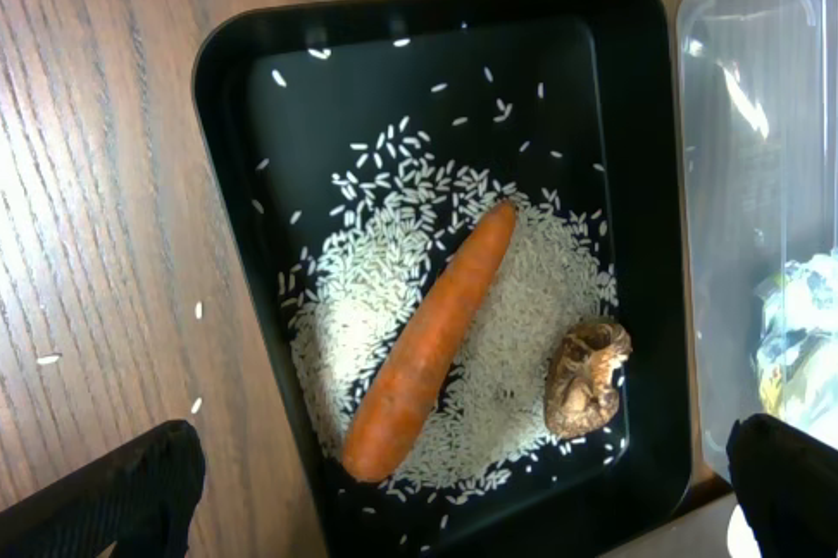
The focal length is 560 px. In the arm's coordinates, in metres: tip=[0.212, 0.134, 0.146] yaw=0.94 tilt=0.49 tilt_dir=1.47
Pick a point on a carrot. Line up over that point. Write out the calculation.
Carrot: pixel (400, 400)
Spot straight below the gripper: (309, 258)
Error right in the image ≈ 0.030 m
Error up in the image ≈ -0.058 m
Image right, in the arm's axes = (cos(yaw), sin(yaw)) = (cos(0.94), sin(0.94)) = (0.590, 0.808)
Image up, in the arm's axes = (-sin(yaw), cos(yaw)) = (-0.808, 0.590)
Move = error right × image right + error up × image up = 0.030 × (0.590, 0.808) + (-0.058) × (-0.808, 0.590) = (0.065, -0.010) m
Target = tip + move = (0.212, 0.134) + (0.065, -0.010) = (0.277, 0.124) m
Distance to move = √(0.065² + (-0.010)²) = 0.066 m
Lined up to begin with (within 0.02 m)? 0.066 ≥ 0.02, so no
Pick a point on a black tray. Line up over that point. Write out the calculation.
Black tray: pixel (569, 33)
Spot straight below the gripper: (309, 258)
Error right in the image ≈ 0.121 m
Error up in the image ≈ 0.096 m
Image right, in the arm's axes = (cos(yaw), sin(yaw)) = (cos(0.94), sin(0.94)) = (0.590, 0.808)
Image up, in the arm's axes = (-sin(yaw), cos(yaw)) = (-0.808, 0.590)
Move = error right × image right + error up × image up = 0.121 × (0.590, 0.808) + 0.096 × (-0.808, 0.590) = (-0.006, 0.154) m
Target = tip + move = (0.212, 0.134) + (-0.006, 0.154) = (0.206, 0.288) m
Distance to move = √((-0.006)² + 0.154²) = 0.154 m
Lined up to begin with (within 0.02 m)? 0.154 ≥ 0.02, so no
